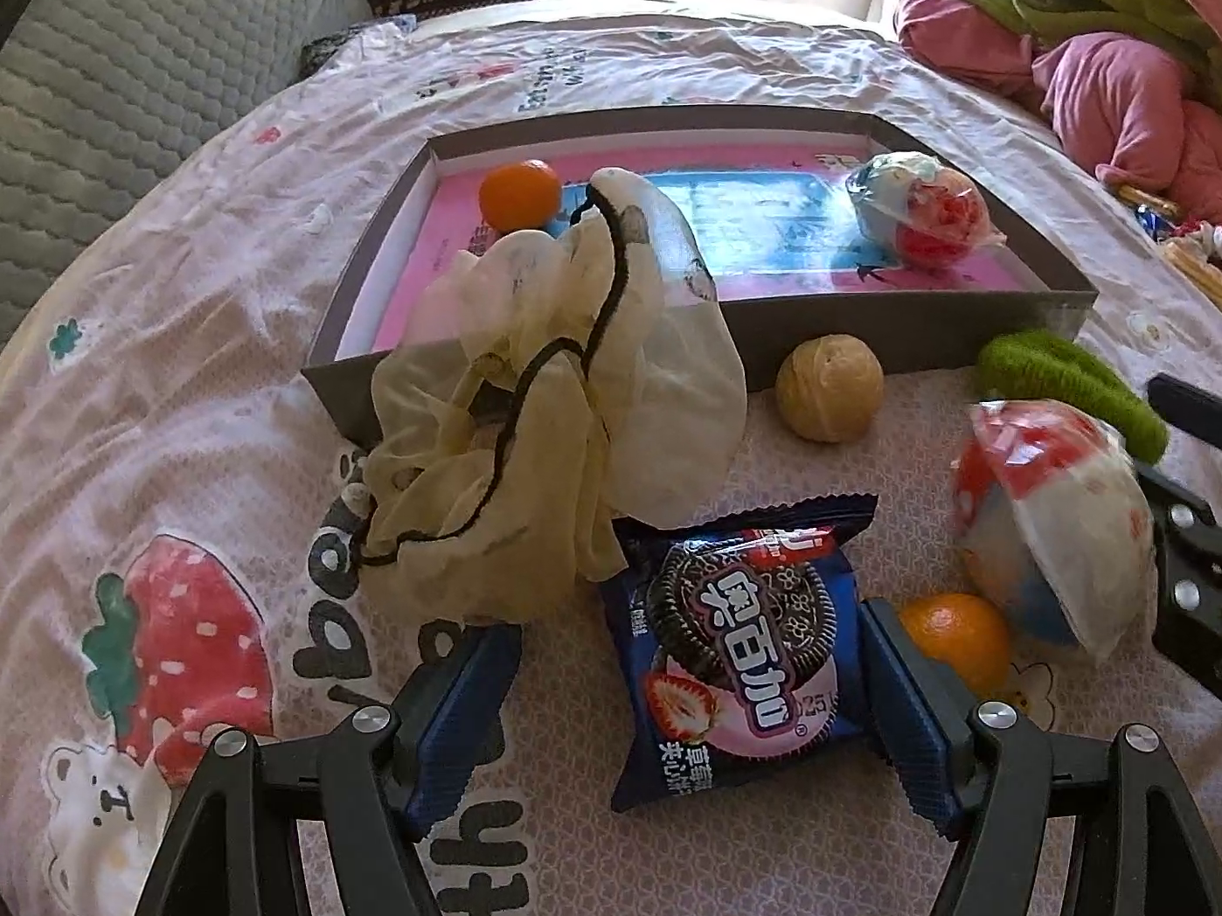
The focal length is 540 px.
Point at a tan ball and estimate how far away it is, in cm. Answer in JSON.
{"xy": [829, 386], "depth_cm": 14.6}
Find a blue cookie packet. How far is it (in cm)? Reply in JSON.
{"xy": [742, 644], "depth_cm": 10.1}
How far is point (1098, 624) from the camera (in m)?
0.090
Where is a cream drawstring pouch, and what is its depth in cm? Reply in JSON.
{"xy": [558, 426], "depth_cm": 9.0}
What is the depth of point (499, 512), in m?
0.091
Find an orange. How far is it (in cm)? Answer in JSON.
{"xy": [956, 640], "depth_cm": 10.4}
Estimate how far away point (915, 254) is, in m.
0.209
